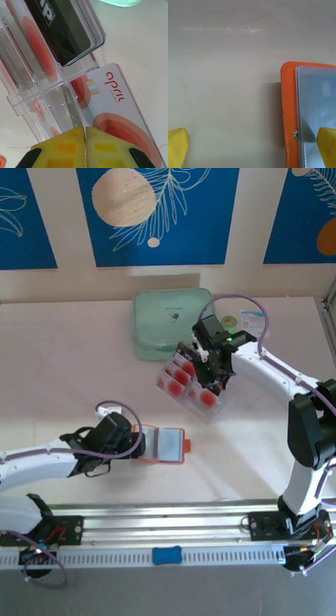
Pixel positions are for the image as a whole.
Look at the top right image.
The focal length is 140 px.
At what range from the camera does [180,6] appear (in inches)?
4.27

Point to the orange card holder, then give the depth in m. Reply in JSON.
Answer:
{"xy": [289, 105], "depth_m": 0.094}

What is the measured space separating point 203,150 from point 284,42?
113 millimetres

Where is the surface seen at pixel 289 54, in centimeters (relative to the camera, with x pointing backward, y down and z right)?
(-12.7, -2.7, 3.5)

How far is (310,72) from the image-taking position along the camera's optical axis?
0.329 ft

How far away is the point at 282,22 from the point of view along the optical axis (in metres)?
0.129

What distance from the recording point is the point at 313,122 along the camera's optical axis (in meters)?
0.098

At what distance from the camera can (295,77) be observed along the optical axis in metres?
0.096

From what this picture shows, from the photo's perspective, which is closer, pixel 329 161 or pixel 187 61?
pixel 329 161

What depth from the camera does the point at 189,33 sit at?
0.108m

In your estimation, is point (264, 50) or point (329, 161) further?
point (264, 50)

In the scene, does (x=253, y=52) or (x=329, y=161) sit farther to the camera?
(x=253, y=52)

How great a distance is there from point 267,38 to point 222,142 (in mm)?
95

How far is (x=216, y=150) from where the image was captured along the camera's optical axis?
0.104 m

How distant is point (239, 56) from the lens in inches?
4.55

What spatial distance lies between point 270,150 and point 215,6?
130 mm

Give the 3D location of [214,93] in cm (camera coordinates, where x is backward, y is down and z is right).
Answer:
(-10.8, 0.8, -3.0)
